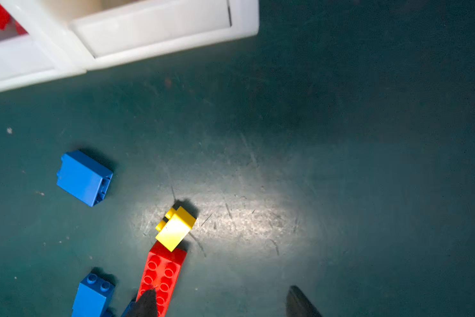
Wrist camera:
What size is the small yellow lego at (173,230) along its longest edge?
The length of the small yellow lego at (173,230) is about 3.5 cm.
